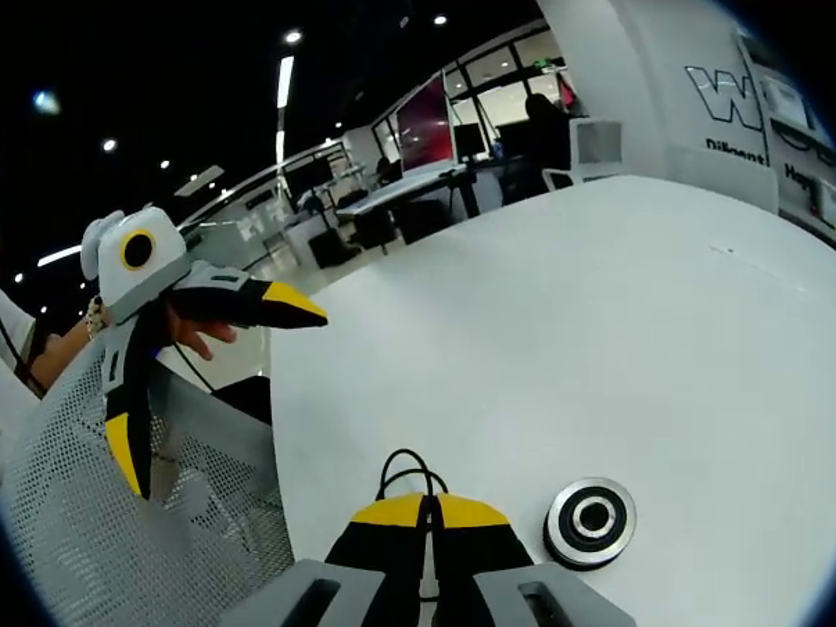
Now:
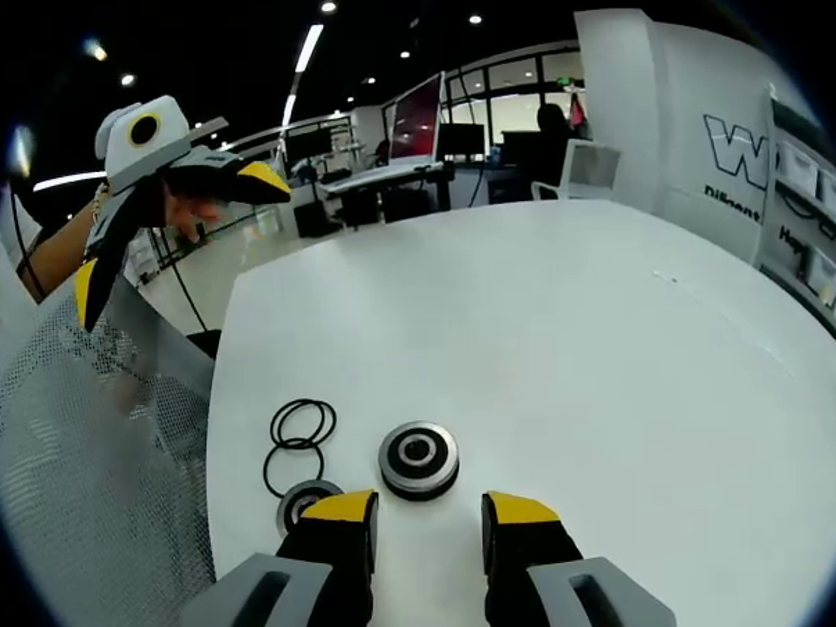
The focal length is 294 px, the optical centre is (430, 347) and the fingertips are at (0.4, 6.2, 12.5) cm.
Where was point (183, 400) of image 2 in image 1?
[241, 478]
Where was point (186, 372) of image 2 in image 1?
[237, 444]
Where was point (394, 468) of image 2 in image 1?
[570, 542]
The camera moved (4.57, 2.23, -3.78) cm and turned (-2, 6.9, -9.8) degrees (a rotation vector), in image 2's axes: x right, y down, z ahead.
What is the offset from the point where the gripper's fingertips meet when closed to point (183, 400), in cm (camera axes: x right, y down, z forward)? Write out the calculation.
Match in image 1: (241, 478)
Lens distortion: too large to triangulate
Depth by eye ≈ 19.7 cm
Right of the camera ≈ -22.8 cm
Down from the camera ≈ 4.8 cm
Offset = (right, down, depth) - fingertips = (-22.8, 4.8, 19.7) - (0.4, 6.2, 12.5) = (-23.2, -1.4, 7.2) cm
If I closed now, would that point be between the fingertips? no
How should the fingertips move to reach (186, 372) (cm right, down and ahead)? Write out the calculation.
Match in image 1: (237, 444)
Lens distortion: too large to triangulate
Depth by eye ≈ 21.8 cm
Right of the camera ≈ -24.4 cm
Down from the camera ≈ 2.4 cm
Offset = (right, down, depth) - fingertips = (-24.4, 2.4, 21.8) - (0.4, 6.2, 12.5) = (-24.8, -3.8, 9.3) cm
If I closed now, would that point be between the fingertips? no
